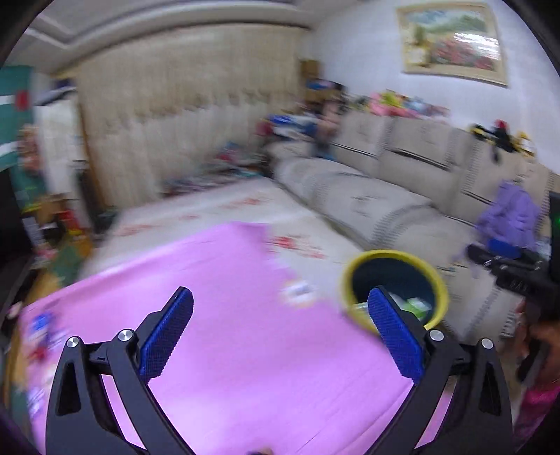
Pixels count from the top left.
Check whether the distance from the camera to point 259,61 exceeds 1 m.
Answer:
Yes.
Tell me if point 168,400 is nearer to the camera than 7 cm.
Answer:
No.
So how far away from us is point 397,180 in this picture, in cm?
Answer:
137.5 cm.
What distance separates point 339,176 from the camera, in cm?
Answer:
149.3 cm.
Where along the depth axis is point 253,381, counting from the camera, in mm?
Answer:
202 mm.
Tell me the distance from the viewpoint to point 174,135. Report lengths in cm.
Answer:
226.5 cm.
